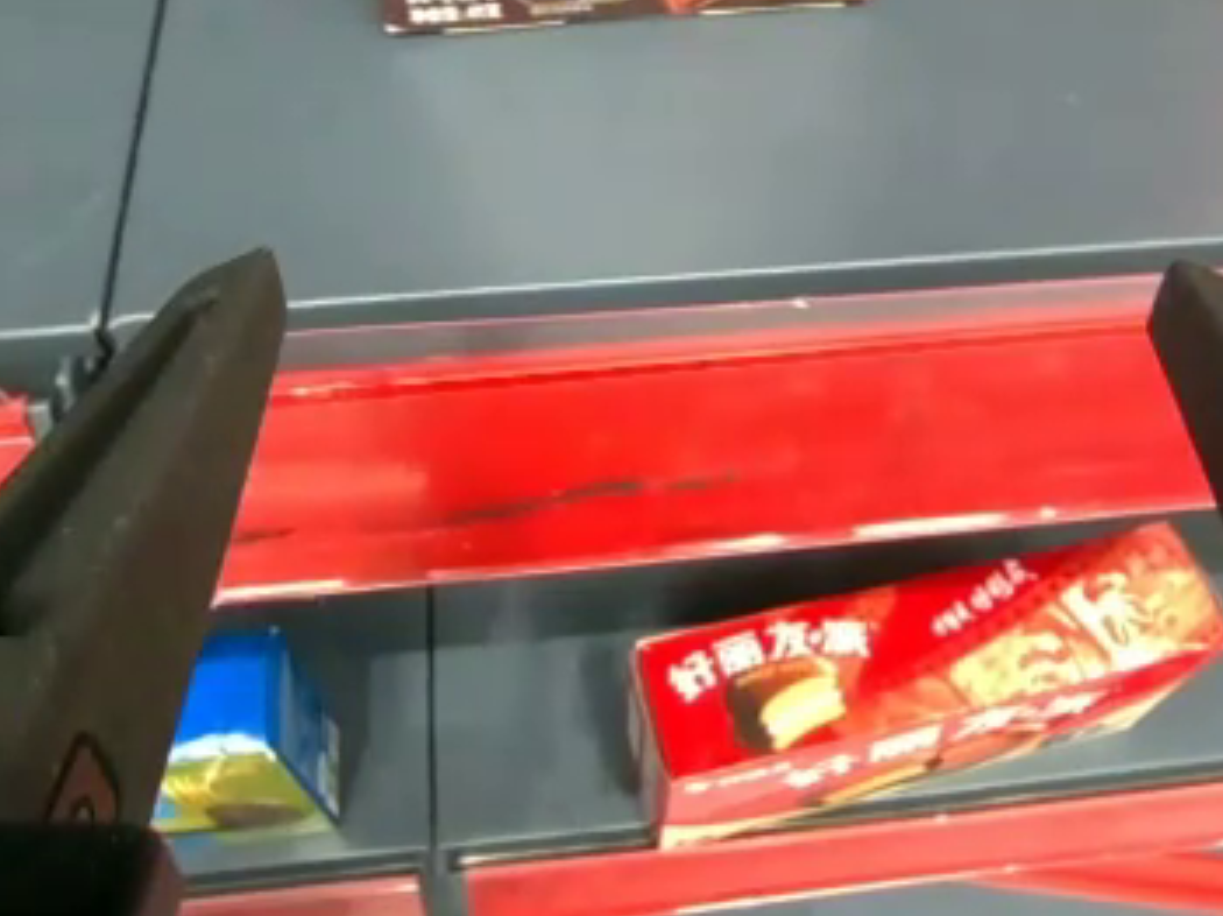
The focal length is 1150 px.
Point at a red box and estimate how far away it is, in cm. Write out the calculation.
Pixel: (833, 697)
Opposite edges: (636, 750), (1216, 605)
Apparent span = sqrt((1216 - 636)**2 + (750 - 605)**2) = 598 px
Actual span ~ 24.7 cm
Depth = focal length * actual span / apparent span = 1150 * 24.7 / 598 = 47.5 cm
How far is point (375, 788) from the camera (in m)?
0.531
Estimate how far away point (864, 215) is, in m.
0.188
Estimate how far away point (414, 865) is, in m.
0.519
